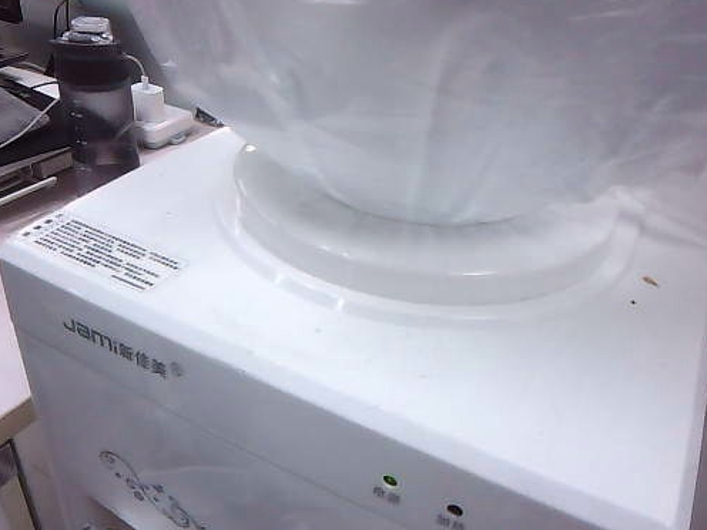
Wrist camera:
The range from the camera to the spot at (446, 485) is 22 cm.
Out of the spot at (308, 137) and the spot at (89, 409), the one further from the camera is the spot at (89, 409).
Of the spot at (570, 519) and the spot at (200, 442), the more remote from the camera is the spot at (200, 442).
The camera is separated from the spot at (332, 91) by 22 cm.
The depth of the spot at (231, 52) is 23 cm.
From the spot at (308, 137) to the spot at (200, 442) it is 14 cm.
